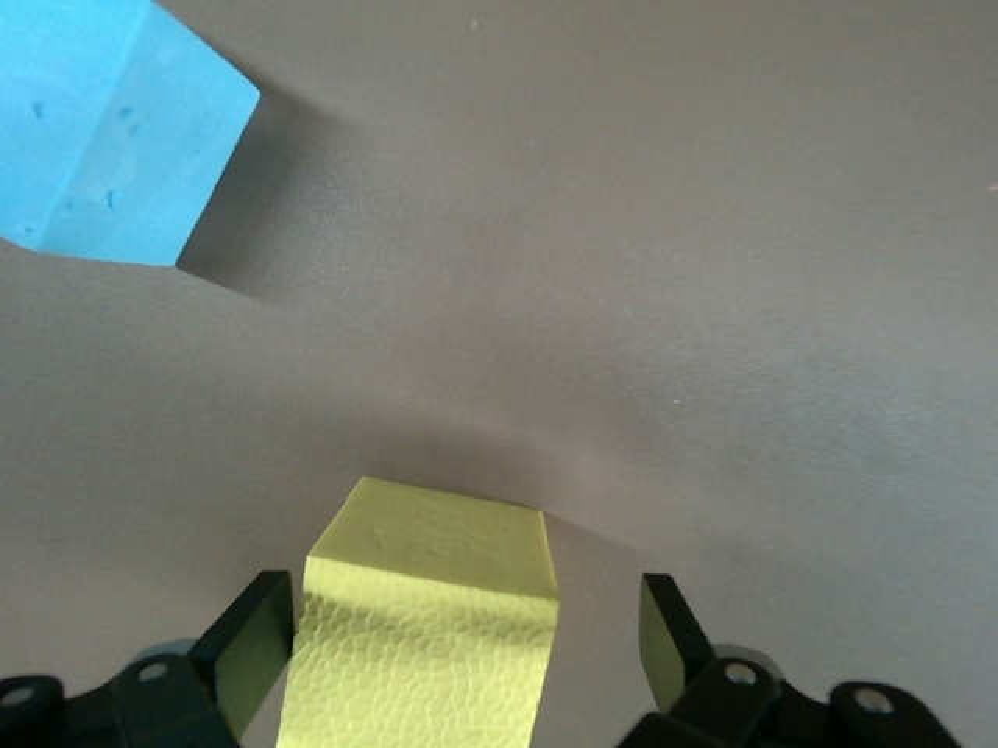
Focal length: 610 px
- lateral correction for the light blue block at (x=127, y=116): Left
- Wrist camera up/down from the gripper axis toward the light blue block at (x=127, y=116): Up
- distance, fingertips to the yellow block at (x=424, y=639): 0.025 m
